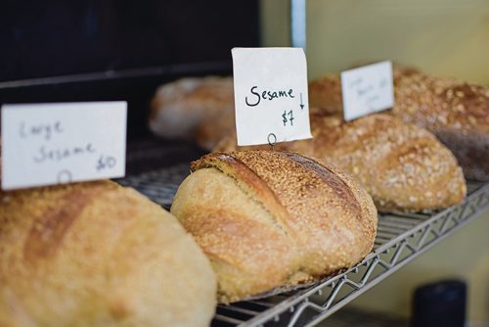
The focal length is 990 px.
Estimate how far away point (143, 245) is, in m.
0.655
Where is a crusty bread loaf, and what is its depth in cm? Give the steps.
Location: (383, 160)
Endpoints: (225, 138), (466, 187)
Size in the image = √((466 - 225)² + (187 - 138)²) = 246 px
Physical size ≈ 24.0 cm
Distance from the camera = focal length × physical size / size in the image = 990 × 24.0 / 246 = 96.6 cm
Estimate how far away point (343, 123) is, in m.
0.997
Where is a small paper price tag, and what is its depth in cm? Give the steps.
Location: (270, 95)
Endpoints: (267, 48), (274, 141)
Size in the image = √((274 - 267)² + (141 - 48)²) = 93 px
Physical size ≈ 7.6 cm
Distance from the camera = focal length × physical size / size in the image = 990 × 7.6 / 93 = 80.9 cm
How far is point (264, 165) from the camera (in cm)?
77.2
